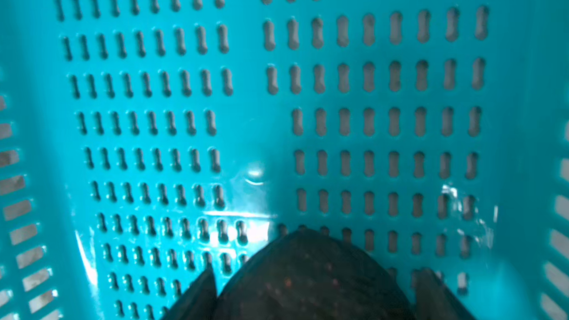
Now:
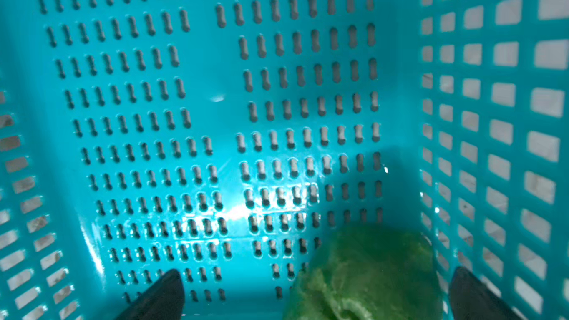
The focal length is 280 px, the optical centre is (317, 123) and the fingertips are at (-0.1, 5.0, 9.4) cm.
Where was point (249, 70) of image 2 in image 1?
[302, 148]
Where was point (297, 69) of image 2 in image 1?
[365, 155]
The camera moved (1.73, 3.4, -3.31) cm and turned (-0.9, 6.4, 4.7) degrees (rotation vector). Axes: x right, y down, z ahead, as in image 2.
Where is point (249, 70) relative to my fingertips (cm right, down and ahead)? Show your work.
Same point in image 1: (302, 148)
Lens distortion: small
Corrected for the turn = (302, 148) rotated by (0.9, -6.4, -4.7) degrees = (272, 146)
Parallax in y = 146 - 70 = 76 px
Pixels from centre = 146 - 123 = 23 px
Depth = (focal length * move down - pixels from centre * move ahead) / parallax = (280 * 3.4 - 23 * (-3.31)) / 76 = (952 - (-76.13)) / 76 = 1028.13 / 76 = 13.5 cm
Right of the camera: about -3.3 cm
Down from the camera: about -2.4 cm
From the fingertips = (right, down, depth) - fingertips = (-3.3, -2.4, 13.5) - (-0.1, 5.0, 9.4) = (-3.2, -7.4, 4.1) cm
If I closed now, would that point be between the fingertips? no
